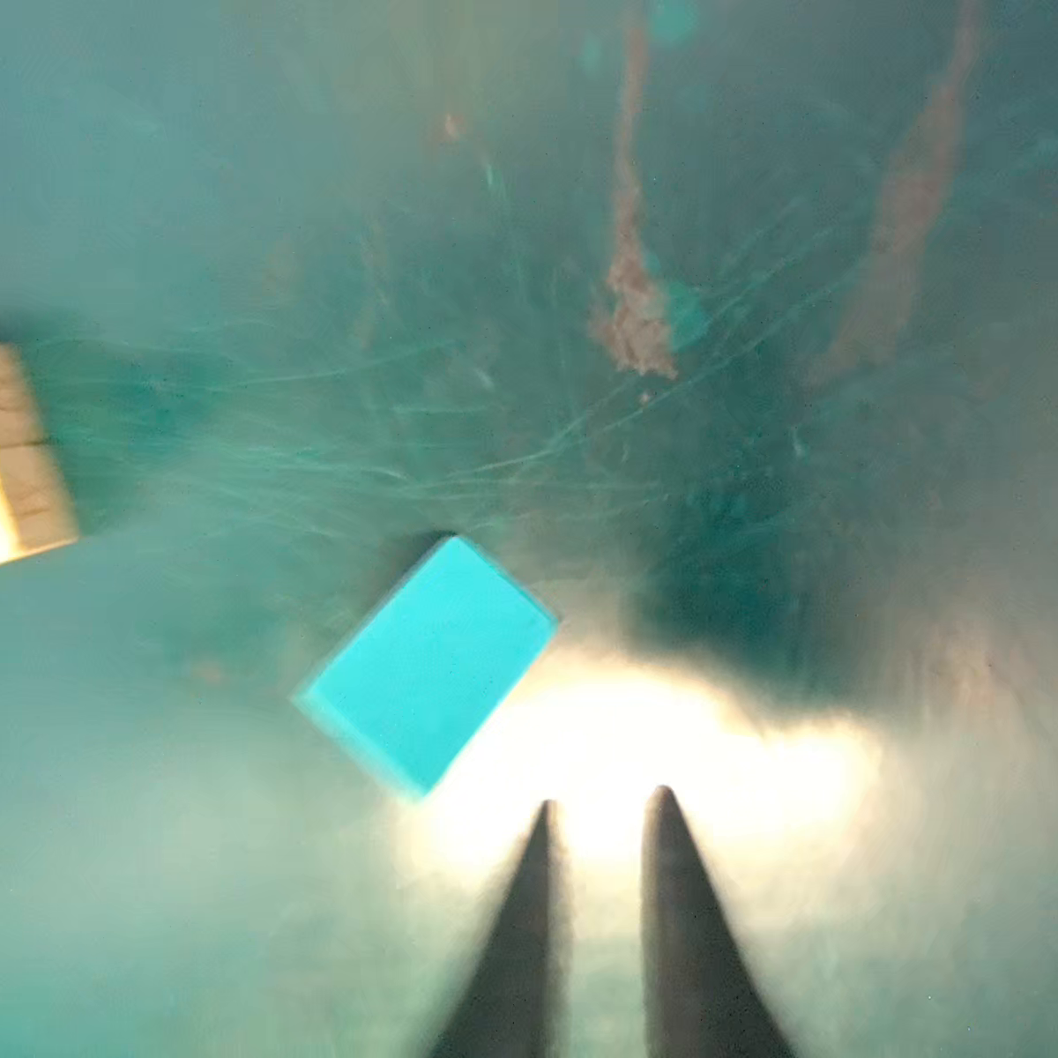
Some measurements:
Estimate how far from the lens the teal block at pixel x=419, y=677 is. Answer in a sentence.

The camera sees the teal block at pixel x=419, y=677 at a depth of 11.3 cm.

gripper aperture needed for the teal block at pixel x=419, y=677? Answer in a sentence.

The real width of the teal block at pixel x=419, y=677 is roughly 2.9 cm.

